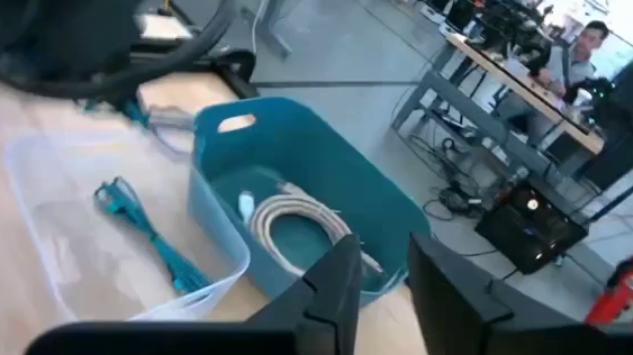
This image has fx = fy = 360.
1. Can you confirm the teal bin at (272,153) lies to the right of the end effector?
no
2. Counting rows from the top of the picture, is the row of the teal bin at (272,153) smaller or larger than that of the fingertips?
smaller
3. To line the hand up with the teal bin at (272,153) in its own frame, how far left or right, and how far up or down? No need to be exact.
12 cm to the left; 9 cm down
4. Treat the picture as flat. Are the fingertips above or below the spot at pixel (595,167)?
below
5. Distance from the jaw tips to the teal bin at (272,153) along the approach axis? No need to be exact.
41 cm
